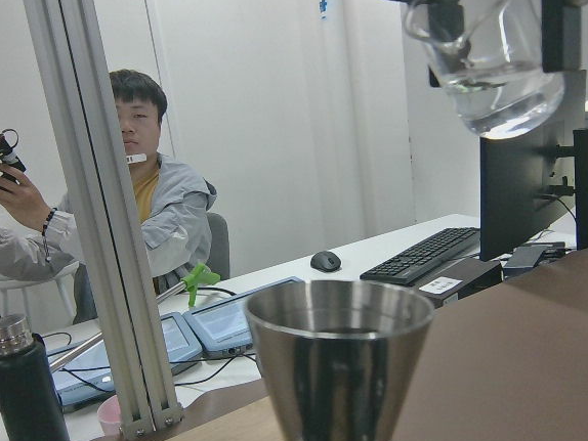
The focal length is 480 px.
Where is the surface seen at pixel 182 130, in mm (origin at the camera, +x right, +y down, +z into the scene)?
(-569, -462, 2443)

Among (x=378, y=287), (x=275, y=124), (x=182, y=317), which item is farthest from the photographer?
(x=275, y=124)

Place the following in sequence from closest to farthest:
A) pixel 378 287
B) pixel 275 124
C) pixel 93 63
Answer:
pixel 378 287 → pixel 93 63 → pixel 275 124

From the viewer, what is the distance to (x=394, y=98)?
228.3 centimetres

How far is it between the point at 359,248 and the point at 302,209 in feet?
4.552

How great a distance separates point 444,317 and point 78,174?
55.5 centimetres

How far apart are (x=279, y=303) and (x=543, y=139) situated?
34.93 inches

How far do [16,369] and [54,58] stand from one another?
40.2 centimetres

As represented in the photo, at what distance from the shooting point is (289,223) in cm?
279.9

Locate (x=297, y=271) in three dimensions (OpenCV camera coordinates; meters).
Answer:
(0.010, 0.142, 1.317)

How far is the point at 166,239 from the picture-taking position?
1170 mm

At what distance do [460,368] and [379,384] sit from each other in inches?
19.00

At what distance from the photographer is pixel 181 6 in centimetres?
236.4

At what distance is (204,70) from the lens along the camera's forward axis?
2456 mm

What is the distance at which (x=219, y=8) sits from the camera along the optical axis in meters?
2.455

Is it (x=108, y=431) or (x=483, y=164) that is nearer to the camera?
(x=108, y=431)

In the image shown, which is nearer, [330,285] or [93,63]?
[330,285]

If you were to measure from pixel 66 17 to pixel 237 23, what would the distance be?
2.224 metres

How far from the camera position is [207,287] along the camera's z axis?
4.115 feet

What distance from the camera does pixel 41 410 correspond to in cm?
63.5

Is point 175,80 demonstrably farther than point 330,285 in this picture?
Yes

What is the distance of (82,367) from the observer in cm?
87.7

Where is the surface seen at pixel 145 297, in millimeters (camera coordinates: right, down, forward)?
(-163, 84, 524)
